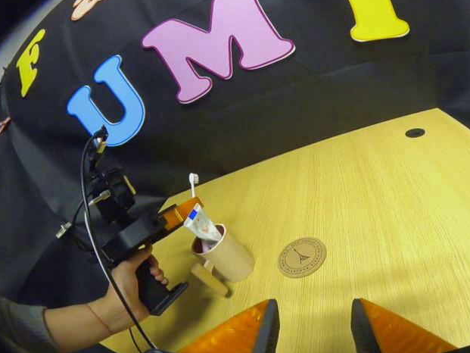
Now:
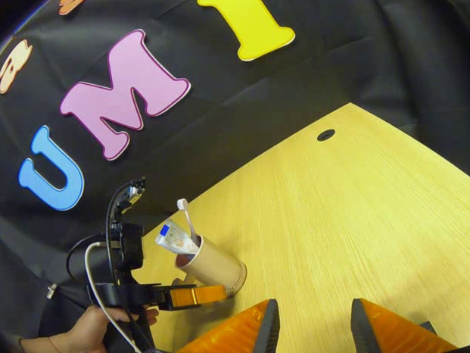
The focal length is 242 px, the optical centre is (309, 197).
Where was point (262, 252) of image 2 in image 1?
[343, 231]
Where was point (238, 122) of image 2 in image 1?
[330, 98]
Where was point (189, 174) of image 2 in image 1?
[263, 137]
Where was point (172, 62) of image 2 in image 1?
[281, 21]
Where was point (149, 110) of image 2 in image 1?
[243, 62]
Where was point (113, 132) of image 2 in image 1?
[195, 76]
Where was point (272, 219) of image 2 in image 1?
[357, 200]
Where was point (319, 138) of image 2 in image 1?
[407, 134]
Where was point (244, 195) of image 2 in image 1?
[322, 171]
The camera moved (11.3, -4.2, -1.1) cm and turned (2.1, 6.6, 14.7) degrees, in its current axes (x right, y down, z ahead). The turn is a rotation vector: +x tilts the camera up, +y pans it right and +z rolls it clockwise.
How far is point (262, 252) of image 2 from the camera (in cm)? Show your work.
In image 1: (343, 231)
Lens distortion: too large to triangulate
Depth by eye: about 41.5 cm
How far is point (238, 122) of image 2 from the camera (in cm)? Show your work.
In image 1: (330, 98)
Lens distortion: too large to triangulate
Depth by eye: about 64.5 cm
